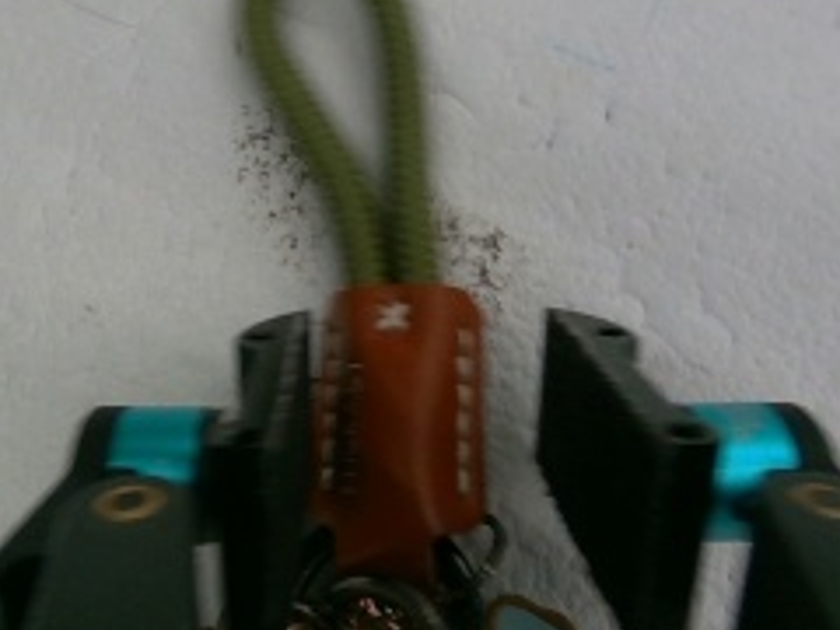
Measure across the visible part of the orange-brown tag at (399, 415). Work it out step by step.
Real size ≈ 3.4 cm
Opposite edges: (399, 285), (399, 575)
Apparent size = 575 - 285 = 290 px
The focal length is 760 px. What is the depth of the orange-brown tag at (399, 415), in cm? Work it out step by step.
Distance = focal length × real size / apparent size = 760 × 3.4 / 290 = 8.9 cm
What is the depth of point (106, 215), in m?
0.125
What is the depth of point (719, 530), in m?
0.073
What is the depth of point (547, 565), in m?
0.108
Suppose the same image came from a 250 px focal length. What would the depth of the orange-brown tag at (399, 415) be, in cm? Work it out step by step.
Distance = focal length × real size / apparent size = 250 × 3.4 / 290 = 2.9 cm
